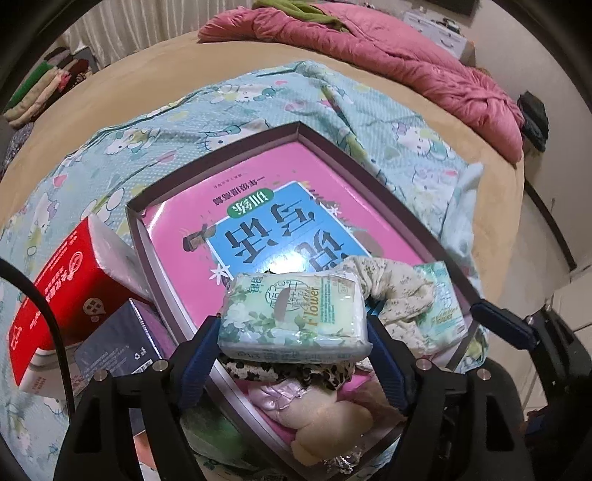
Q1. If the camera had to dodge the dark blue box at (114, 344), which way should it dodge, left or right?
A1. Right

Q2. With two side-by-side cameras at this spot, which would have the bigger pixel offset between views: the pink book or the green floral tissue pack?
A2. The green floral tissue pack

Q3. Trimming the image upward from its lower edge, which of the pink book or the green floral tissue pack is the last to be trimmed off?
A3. The pink book

